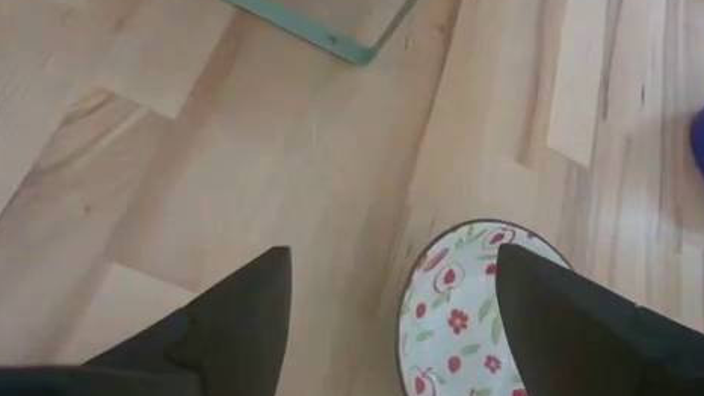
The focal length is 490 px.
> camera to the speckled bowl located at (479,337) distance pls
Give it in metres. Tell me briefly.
Roughly 0.293 m.
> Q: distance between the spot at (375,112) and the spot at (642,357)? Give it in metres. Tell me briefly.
0.262 m or so.
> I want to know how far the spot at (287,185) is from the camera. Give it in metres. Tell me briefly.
Maybe 0.276 m.
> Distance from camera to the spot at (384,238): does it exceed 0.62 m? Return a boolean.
False
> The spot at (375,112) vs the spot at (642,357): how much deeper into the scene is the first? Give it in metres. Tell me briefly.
The spot at (375,112) is 0.250 m farther back.
